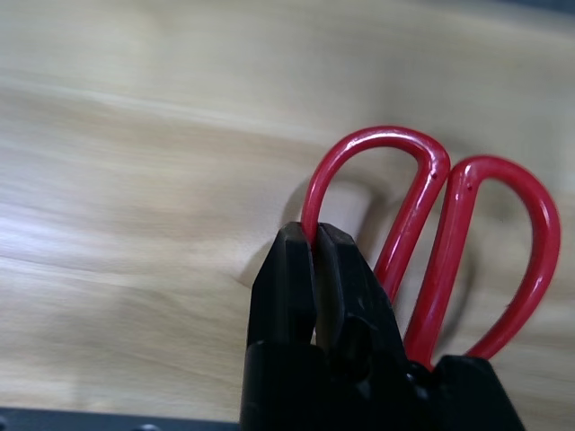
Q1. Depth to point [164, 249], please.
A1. Around 136 mm.

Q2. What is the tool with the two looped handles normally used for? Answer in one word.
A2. Cutting

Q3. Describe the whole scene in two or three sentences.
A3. A black gripper reaches in from the bottom of the view and is at the handles of a pair of red-handled scissors. The scissors are over a light wood-grain surface, which looks blurry. Dark edges can be seen at the top right and bottom left.

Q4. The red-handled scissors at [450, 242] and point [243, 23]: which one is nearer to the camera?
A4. the red-handled scissors at [450, 242]

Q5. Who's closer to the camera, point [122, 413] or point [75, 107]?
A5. Point [122, 413], it seems.

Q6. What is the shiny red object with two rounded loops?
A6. It is the handles of a pair of scissors.

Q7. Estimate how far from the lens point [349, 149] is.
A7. I'd estimate 120 mm.

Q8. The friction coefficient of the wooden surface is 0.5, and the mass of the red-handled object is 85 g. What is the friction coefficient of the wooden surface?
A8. It is 0.5.

